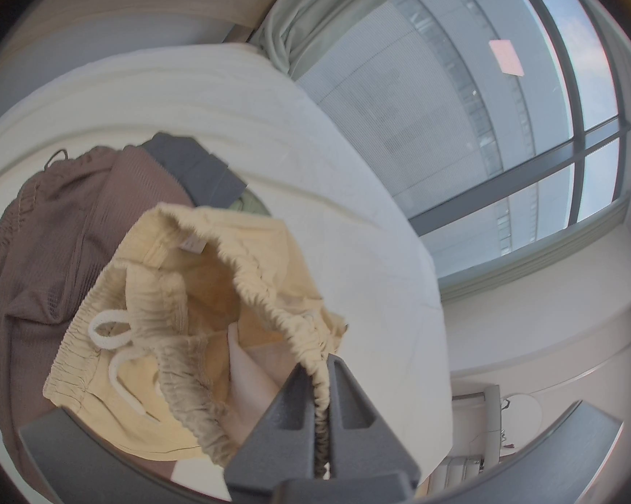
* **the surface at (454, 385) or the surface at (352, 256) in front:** surface at (352, 256)
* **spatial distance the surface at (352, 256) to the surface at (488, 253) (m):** 1.76
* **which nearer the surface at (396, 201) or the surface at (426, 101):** surface at (426, 101)
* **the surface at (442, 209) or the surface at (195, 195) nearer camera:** surface at (195, 195)
